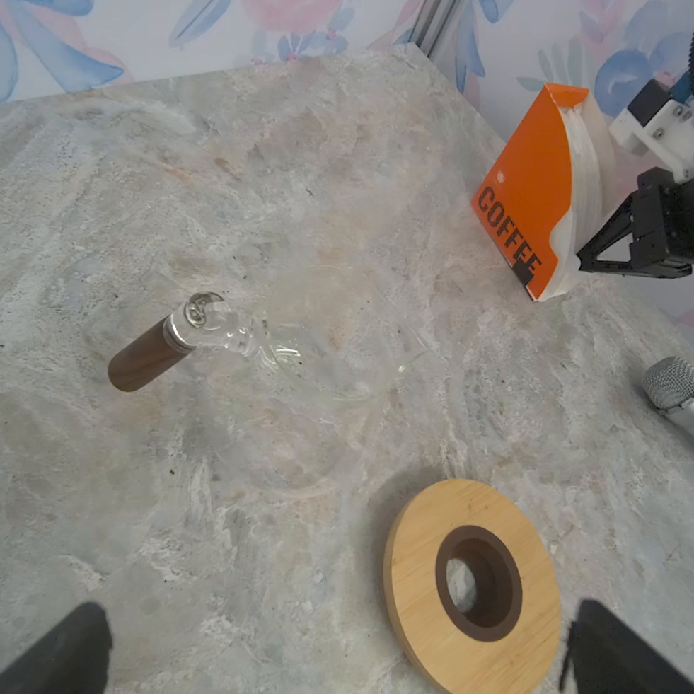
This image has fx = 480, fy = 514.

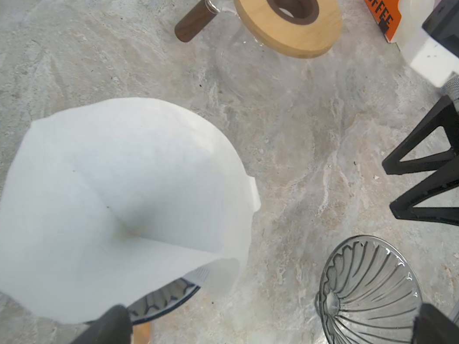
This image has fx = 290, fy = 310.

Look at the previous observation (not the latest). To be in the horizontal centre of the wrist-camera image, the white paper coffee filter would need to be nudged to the left.
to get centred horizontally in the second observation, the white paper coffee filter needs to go right.
